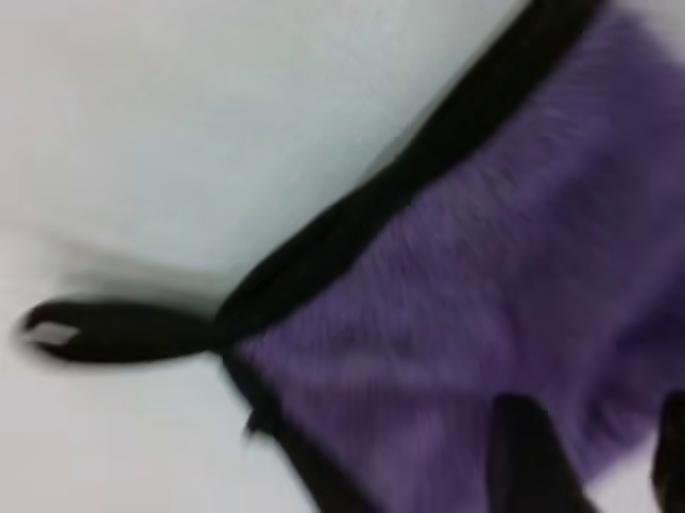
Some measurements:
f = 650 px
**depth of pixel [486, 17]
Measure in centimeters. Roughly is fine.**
Approximately 15 centimeters

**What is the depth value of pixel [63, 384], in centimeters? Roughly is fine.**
Approximately 21 centimeters

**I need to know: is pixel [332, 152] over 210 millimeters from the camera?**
No

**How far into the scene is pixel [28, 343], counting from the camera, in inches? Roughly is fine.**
Approximately 8 inches

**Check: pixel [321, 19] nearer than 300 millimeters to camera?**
Yes

